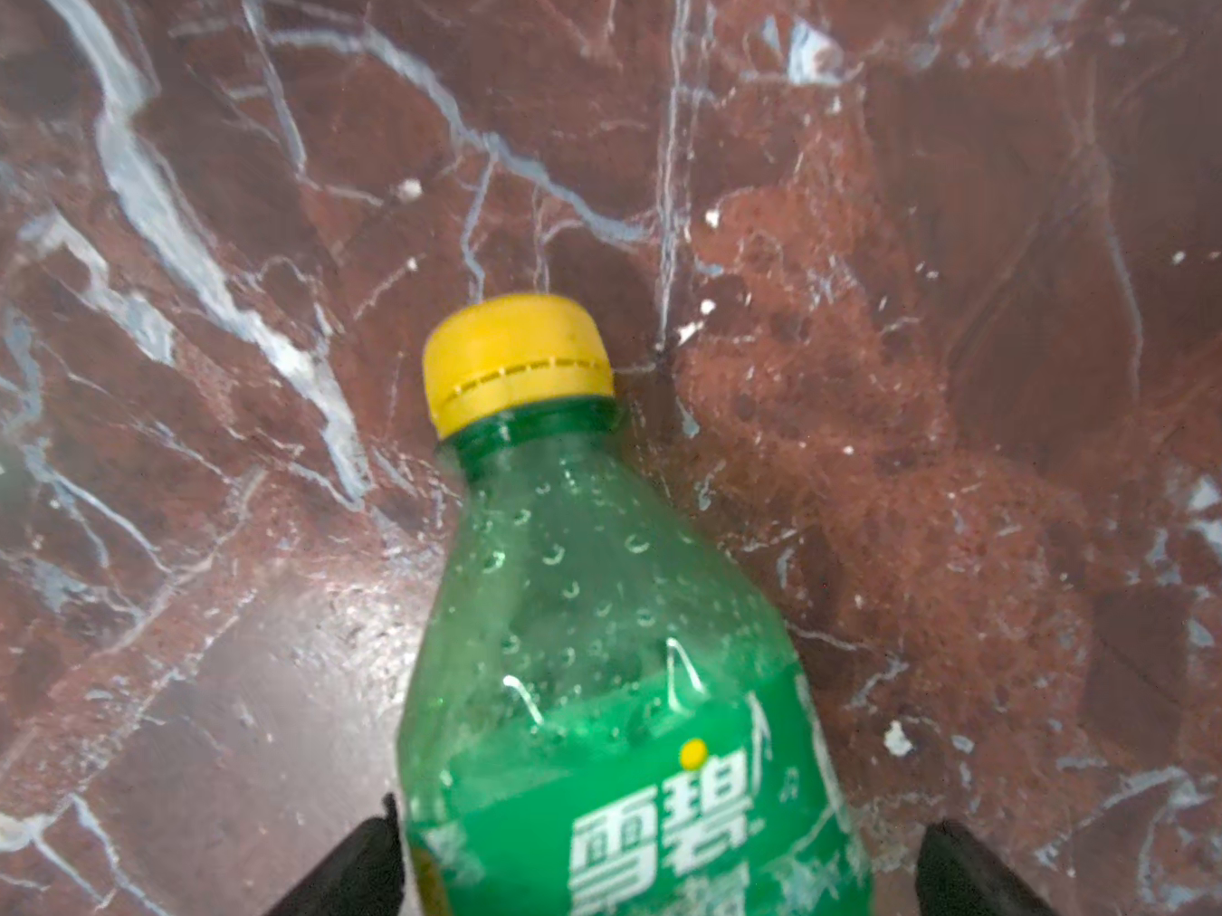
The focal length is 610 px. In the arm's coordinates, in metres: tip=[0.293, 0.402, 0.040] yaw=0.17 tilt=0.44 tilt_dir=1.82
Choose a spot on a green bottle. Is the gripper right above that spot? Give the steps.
Green bottle: at (641, 862)
Going straight down, the gripper lands at: (645, 849)
Gap right in the picture: about 0.000 m
Gap up in the picture: about 0.014 m (measured in the arm's xy plane; from this camera angle, the point appears below the landing spot)
Picture right, in the arm's axes = (cos(yaw), sin(yaw)) = (cos(0.17), sin(0.17)) = (0.986, 0.169)
Picture up, in the arm's axes = (-sin(yaw), cos(yaw)) = (-0.169, 0.986)
Move = gap right * picture right + gap up * picture up = 0.000 * (0.986, 0.169) + 0.014 * (-0.169, 0.986) = (-0.002, 0.014) m
New position = tip + move = (0.293, 0.402) + (-0.002, 0.014) = (0.291, 0.416) m
Length of the move = sqrt((-0.002)^2 + 0.014^2) = 0.014 m
Lined up (within 0.02 m)? 0.014 < 0.02, so yes
